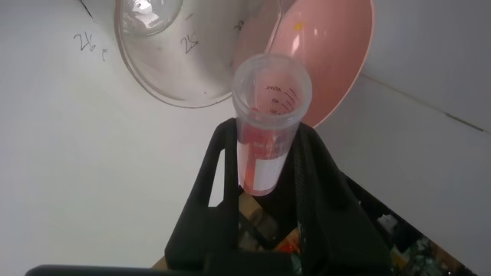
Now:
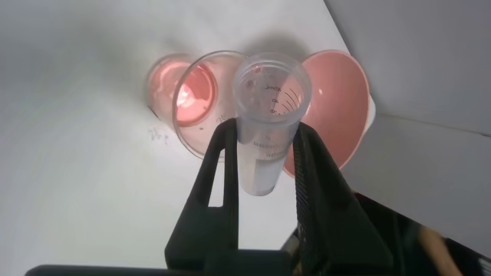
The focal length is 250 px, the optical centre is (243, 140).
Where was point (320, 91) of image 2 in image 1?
[315, 31]
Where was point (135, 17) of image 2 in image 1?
out of view
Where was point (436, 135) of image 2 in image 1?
[405, 106]
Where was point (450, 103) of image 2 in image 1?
[437, 77]
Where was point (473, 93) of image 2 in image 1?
[467, 72]
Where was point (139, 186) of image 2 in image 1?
[59, 115]
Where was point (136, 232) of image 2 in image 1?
[54, 172]
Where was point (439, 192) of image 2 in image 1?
[383, 157]
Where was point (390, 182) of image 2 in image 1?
[341, 140]
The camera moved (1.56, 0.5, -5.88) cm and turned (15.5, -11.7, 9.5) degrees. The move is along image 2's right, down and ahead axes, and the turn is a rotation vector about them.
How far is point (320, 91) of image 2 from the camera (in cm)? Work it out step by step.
Match in image 1: (315, 31)
Lens distortion: small
Corrected for the turn = (315, 31) rotated by (-15.5, 11.7, -9.5) degrees = (352, 85)
Disparity in x = 352 - 320 = 32 px
Pixels from centre = 352 - 243 = 109 px
Depth = (focal length * move right - pixels from centre * move ahead) / disparity = (250 * 1.56 - 109 * (-5.88)) / 32 = (390 - (-640.92)) / 32 = 1030.92 / 32 = 32.2 cm
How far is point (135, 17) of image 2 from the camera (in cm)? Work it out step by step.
Match in image 1: out of view, so can't triangulate
Estimated depth: about 22.2 cm
